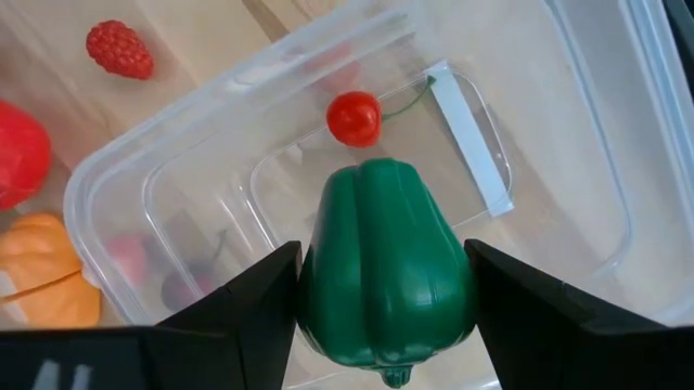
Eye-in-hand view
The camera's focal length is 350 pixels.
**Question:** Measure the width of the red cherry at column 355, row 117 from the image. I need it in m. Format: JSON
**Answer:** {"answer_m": 0.025}

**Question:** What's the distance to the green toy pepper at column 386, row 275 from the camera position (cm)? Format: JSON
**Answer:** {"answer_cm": 7.9}

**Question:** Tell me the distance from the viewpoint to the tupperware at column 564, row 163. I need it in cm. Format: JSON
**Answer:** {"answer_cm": 18.1}

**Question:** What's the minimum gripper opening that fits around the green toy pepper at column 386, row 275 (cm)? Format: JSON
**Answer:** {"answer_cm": 4.4}

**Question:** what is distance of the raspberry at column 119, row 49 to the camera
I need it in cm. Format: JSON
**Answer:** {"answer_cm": 16.2}

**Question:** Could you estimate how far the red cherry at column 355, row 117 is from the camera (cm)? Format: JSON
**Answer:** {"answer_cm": 15.6}

